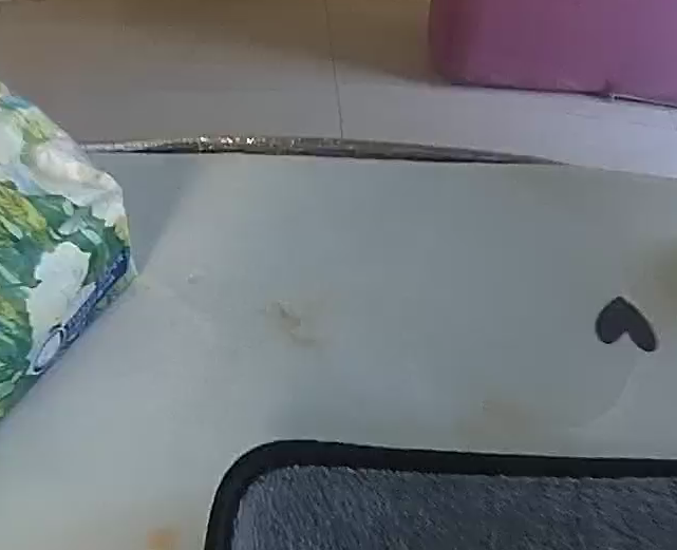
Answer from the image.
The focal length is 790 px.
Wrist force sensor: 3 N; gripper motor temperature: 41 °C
<question>which one is more distant the spot at (74, 22) or the spot at (316, 520)</question>
<answer>The farther one is the spot at (74, 22).</answer>
<question>How much distance separates the camera from the pale table at (406, 296)?</question>
<answer>I'd say 0.295m.</answer>
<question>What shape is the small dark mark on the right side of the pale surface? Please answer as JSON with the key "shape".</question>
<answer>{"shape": "heart"}</answer>
<question>For this image, determine the depth of the spot at (180, 89).</question>
<answer>It's 1.518m away.</answer>
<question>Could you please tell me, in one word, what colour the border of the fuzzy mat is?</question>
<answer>Black</answer>
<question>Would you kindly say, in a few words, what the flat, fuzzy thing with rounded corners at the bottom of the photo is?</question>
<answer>A grey mat</answer>
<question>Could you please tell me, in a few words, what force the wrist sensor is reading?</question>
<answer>3 N</answer>
<question>Where along the depth axis is the spot at (74, 14), counting from the camera?</question>
<answer>1.684m, roughly.</answer>
